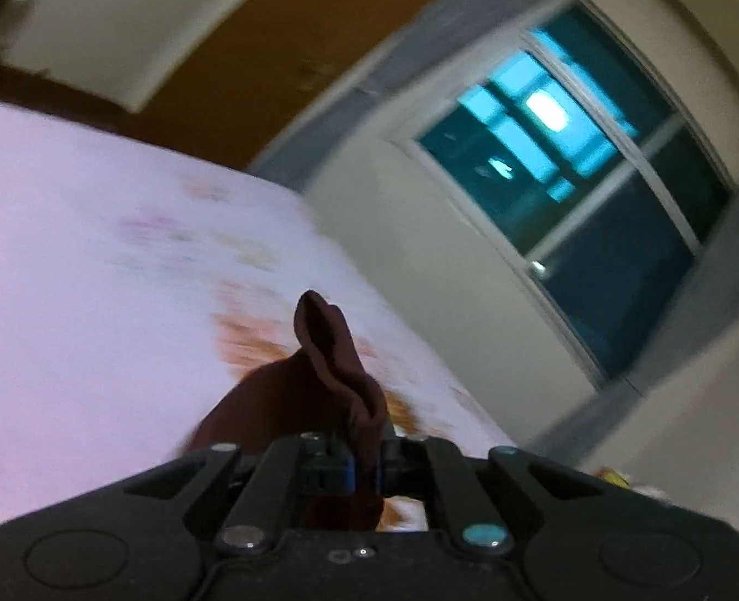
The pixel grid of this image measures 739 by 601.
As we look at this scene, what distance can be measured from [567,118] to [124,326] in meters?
2.114

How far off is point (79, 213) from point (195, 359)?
0.573 feet

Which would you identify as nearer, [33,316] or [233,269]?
[33,316]

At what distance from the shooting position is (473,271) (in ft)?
5.960

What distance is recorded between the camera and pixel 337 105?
162.3cm

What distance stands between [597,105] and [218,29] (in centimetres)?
202.8

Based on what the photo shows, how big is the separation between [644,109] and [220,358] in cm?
235.0

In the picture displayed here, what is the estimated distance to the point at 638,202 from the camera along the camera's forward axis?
68.44 inches

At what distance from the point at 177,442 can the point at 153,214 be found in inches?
11.24

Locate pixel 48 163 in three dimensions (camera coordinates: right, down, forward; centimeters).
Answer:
(-31.1, -13.9, 29.2)

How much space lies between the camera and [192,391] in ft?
0.928

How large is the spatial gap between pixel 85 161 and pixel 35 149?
0.237 ft

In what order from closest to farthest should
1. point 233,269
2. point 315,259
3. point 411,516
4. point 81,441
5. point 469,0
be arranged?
point 81,441 < point 411,516 < point 233,269 < point 315,259 < point 469,0

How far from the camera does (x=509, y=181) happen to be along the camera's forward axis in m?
1.817

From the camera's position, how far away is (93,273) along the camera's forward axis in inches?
10.57

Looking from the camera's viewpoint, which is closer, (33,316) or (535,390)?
(33,316)

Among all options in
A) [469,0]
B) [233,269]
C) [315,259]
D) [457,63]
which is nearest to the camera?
[233,269]

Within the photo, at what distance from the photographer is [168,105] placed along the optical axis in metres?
1.810

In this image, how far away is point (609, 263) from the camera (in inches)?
70.26

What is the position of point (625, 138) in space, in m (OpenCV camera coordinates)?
(1.323, -0.856, 1.705)

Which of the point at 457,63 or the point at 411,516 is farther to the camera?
the point at 457,63

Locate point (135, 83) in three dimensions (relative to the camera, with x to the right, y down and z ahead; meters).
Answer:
(-1.292, -1.232, 1.781)

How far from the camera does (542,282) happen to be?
1837 millimetres
